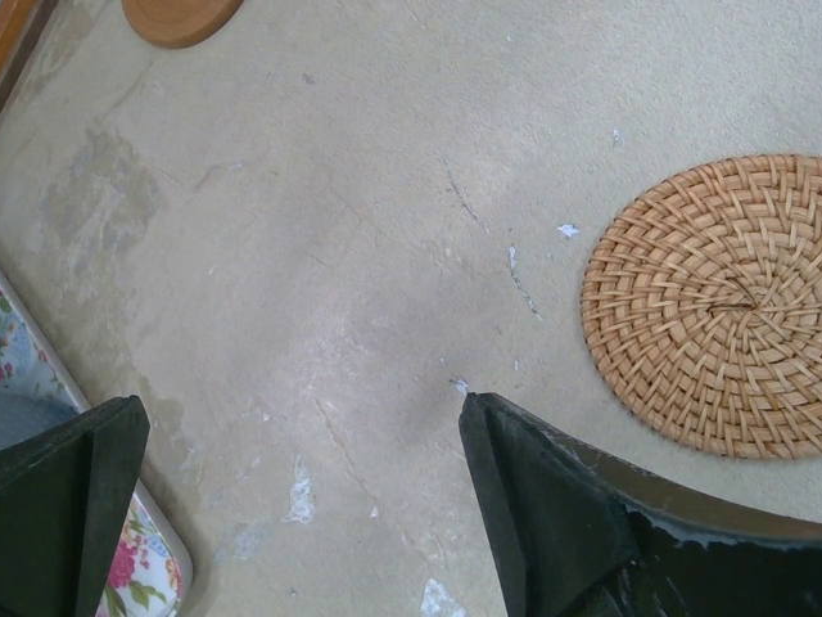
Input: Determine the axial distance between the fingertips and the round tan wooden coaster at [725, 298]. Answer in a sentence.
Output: To be level with the round tan wooden coaster at [725, 298], the gripper must still advance 41 mm.
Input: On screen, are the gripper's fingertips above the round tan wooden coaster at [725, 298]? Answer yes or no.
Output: No.
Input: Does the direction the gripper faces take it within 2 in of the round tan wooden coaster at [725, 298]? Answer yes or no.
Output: no
